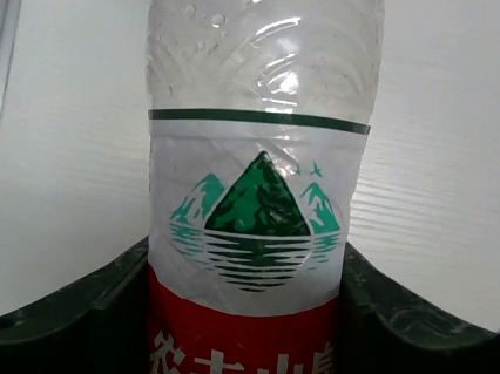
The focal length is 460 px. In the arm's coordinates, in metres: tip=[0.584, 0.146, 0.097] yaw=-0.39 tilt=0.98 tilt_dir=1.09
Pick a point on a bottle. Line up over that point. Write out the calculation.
Bottle: at (268, 8)
Where the gripper would land: (246, 243)
Offset right in the picture ≈ -0.002 m
Offset up in the picture ≈ 0.049 m
Picture right, in the arm's axes = (cos(yaw), sin(yaw)) = (cos(-0.39), sin(-0.39)) = (0.925, -0.380)
Picture up, in the arm's axes = (-sin(yaw), cos(yaw)) = (0.380, 0.925)
Move = offset right × picture right + offset up × picture up = -0.002 × (0.925, -0.380) + 0.049 × (0.380, 0.925) = (0.017, 0.046) m
Target = tip + move = (0.584, 0.146) + (0.017, 0.046) = (0.601, 0.192) m
Distance to move = √(0.017² + 0.046²) = 0.049 m
Lined up already (within 0.02 m)? 0.049 ≥ 0.02, so no
